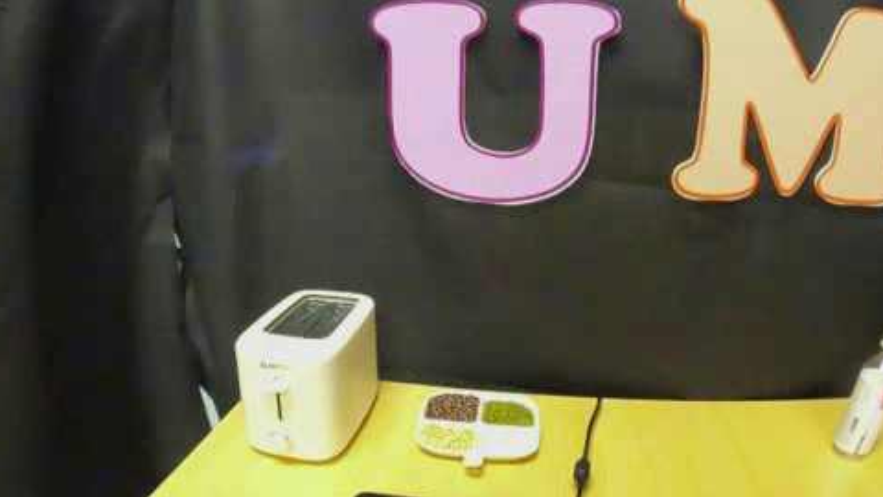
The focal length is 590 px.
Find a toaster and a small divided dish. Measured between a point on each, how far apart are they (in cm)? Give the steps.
Toaster: pixel (302, 352), depth ≈ 63.3 cm
Small divided dish: pixel (482, 426), depth ≈ 73.7 cm
Difference in the image plane ≈ 24.8 cm
Depth difference = 73.7 − 63.3 = 10.4 cm
Straight-line distance = √(difference in the image plane² + depth difference²) = √(24.8² + 10.4²) = 26.9 cm
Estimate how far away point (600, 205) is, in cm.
75.8
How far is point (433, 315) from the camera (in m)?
0.853
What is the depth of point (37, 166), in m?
0.619
